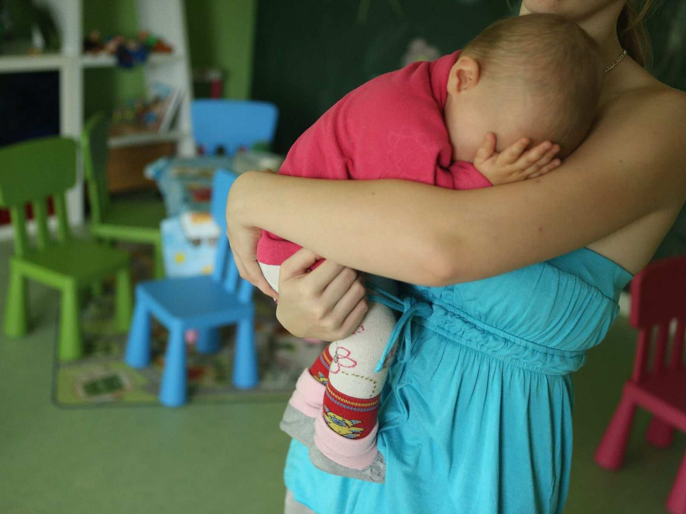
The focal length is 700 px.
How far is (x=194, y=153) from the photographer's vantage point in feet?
16.4

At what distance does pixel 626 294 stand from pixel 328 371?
9.83 ft

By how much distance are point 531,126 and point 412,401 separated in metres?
0.43

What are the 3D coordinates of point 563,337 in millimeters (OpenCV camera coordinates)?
(290, 106, 922)

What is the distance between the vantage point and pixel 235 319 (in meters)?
2.80

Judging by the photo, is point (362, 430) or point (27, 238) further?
point (27, 238)

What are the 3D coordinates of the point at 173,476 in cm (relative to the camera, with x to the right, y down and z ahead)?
(-57, 73, 235)

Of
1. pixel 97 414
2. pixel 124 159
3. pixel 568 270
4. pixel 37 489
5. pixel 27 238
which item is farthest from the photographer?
pixel 124 159

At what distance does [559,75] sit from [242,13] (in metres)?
5.19

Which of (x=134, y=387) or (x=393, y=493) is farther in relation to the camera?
(x=134, y=387)

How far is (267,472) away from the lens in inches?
95.5

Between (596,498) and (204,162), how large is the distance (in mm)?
2419

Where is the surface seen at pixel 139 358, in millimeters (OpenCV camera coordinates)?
(-859, 430, 2969)

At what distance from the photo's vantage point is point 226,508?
7.33 ft

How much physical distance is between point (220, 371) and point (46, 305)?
42.0 inches

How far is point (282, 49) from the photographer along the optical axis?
526 cm

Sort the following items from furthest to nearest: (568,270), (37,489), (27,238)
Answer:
1. (27,238)
2. (37,489)
3. (568,270)

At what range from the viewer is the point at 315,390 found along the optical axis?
1166mm

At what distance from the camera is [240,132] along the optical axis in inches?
163

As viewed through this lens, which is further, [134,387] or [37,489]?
[134,387]

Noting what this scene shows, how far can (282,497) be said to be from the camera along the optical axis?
2306 millimetres

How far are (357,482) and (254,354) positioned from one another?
71.5 inches

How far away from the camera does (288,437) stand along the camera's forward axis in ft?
8.50
